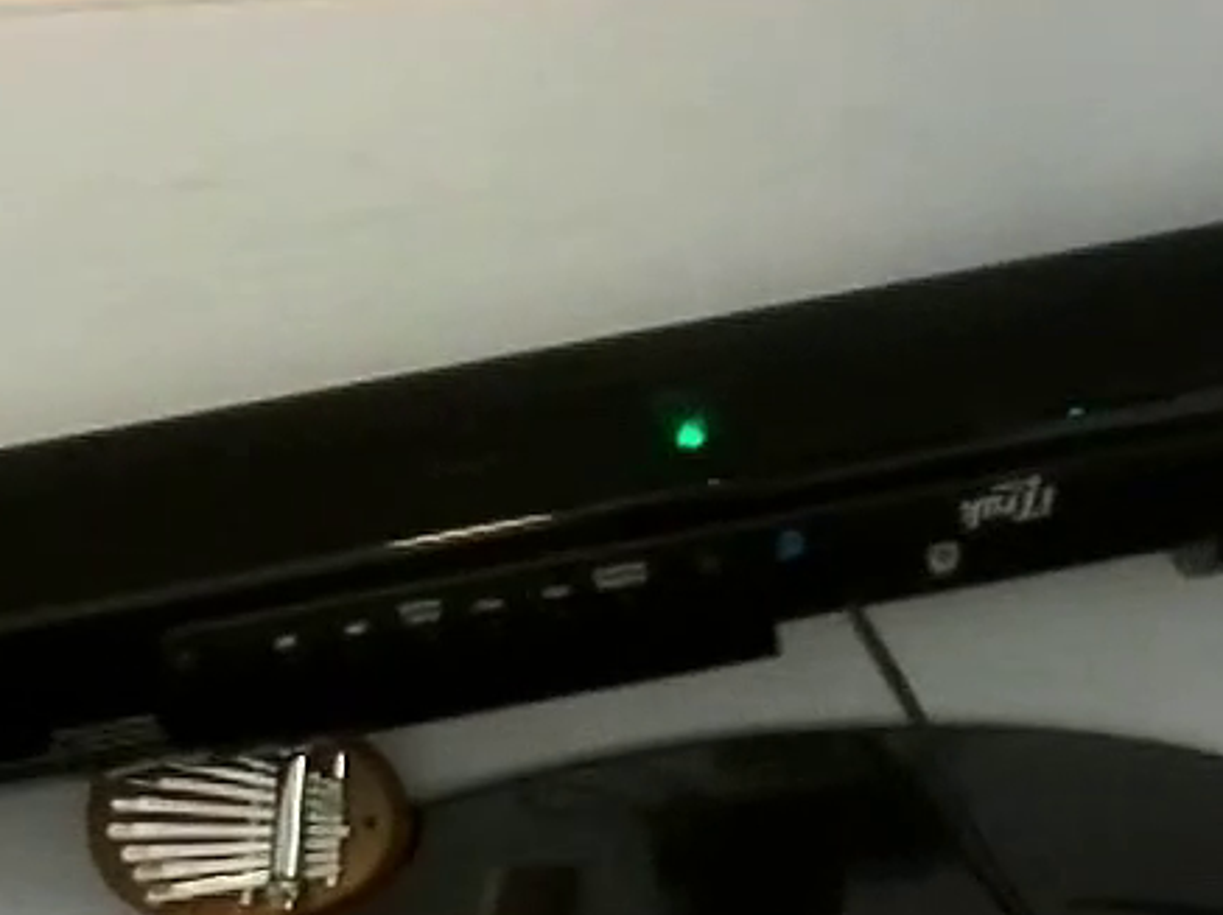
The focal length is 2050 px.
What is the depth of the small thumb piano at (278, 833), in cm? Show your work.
Actual size ≈ 7.1 cm
Edge pixels: (93, 855), (413, 818)
Size in pixels = √((413 − 93)² + (855 − 818)²) = 322 px
Distance from the camera = focal length × actual size ÷ size in pixels = 2050 × 7.1 ÷ 322 = 45.2 cm
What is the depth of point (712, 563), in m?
0.390
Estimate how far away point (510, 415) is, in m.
0.412
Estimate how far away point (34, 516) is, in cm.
41.2
